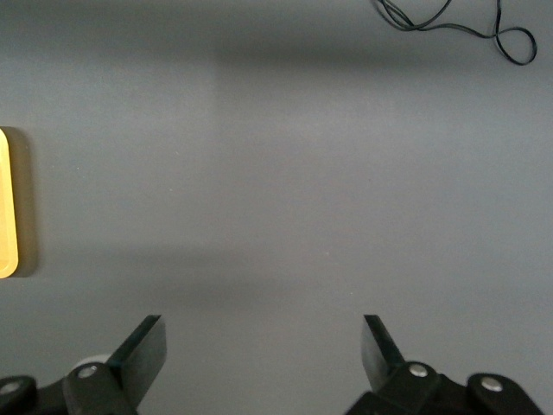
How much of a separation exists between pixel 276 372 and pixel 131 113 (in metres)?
0.528

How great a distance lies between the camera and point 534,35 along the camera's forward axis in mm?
534

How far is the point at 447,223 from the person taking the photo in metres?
0.579

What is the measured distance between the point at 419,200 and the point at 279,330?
1.118 feet

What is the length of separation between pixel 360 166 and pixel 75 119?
1.600 ft

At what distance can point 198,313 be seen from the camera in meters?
0.608

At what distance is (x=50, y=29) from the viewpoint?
21.20 inches

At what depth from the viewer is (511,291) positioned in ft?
1.957

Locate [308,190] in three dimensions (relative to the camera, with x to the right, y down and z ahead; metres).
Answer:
(0.050, -0.031, 0.573)

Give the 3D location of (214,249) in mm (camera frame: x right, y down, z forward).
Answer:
(-113, 71, 589)

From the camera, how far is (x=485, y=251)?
23.07 inches

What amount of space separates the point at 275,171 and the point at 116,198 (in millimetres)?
280

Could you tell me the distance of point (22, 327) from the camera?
0.615m

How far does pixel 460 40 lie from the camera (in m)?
0.536

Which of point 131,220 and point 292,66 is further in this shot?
point 131,220

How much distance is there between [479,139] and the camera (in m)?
0.558

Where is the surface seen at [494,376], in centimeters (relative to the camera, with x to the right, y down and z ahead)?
(6.5, 5.1, 10.0)

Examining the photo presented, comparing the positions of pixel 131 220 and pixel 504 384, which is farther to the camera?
pixel 131 220

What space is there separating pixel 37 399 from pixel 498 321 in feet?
2.327

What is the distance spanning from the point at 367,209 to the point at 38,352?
66.3cm
